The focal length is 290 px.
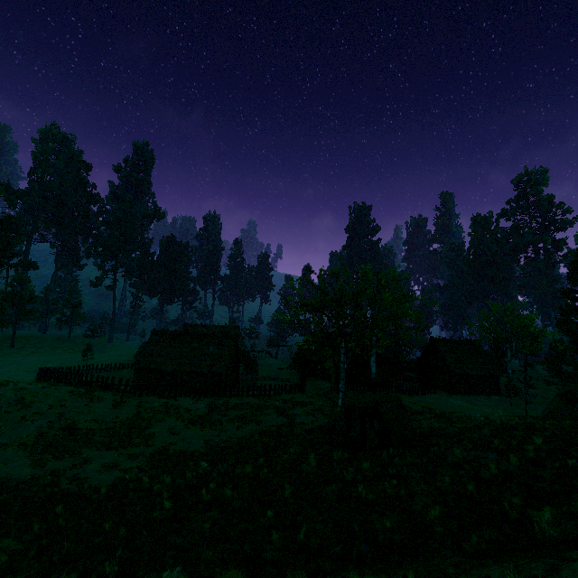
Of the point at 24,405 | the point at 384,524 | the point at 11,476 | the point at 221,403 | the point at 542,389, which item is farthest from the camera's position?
the point at 542,389

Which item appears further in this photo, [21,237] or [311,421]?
[21,237]

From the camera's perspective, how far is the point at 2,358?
48.2m

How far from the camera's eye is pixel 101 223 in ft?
233

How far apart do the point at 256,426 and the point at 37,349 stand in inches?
2289

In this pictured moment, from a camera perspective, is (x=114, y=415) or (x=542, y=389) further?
(x=542, y=389)

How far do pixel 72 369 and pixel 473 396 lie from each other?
5888 centimetres

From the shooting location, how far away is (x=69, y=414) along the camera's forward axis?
20594 mm

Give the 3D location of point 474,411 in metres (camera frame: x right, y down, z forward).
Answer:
(21.15, 13.95, 32.94)

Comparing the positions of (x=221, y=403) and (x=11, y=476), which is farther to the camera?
(x=221, y=403)

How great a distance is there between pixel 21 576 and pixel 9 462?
1246 cm

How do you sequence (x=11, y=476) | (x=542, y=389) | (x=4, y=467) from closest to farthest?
1. (x=11, y=476)
2. (x=4, y=467)
3. (x=542, y=389)

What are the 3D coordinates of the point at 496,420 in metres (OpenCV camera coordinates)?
(17.96, 11.39, 25.05)

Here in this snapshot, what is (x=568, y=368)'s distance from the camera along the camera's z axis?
68.6 metres

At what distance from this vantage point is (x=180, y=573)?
211 inches

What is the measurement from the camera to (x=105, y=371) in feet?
141

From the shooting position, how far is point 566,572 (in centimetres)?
352

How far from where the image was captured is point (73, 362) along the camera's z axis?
161 feet

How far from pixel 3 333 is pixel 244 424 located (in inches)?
2743

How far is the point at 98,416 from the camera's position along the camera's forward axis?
2112 cm

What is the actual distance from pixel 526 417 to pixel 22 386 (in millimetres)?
44931

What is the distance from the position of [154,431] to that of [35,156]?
291 ft

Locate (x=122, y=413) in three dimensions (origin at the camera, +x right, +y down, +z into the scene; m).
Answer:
(-12.89, 9.61, 22.36)
